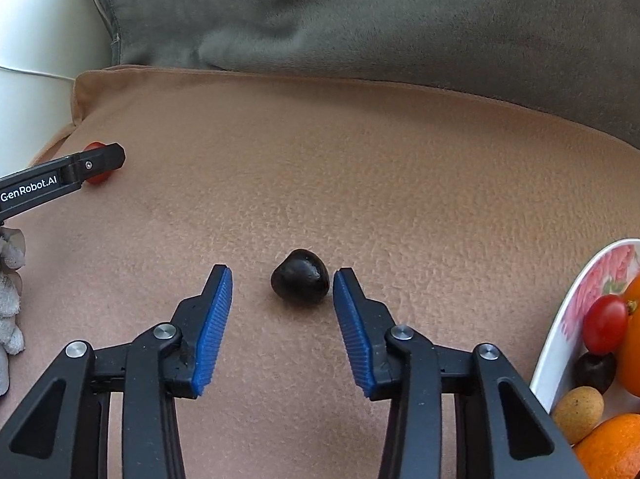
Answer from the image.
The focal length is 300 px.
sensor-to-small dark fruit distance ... 12 centimeters
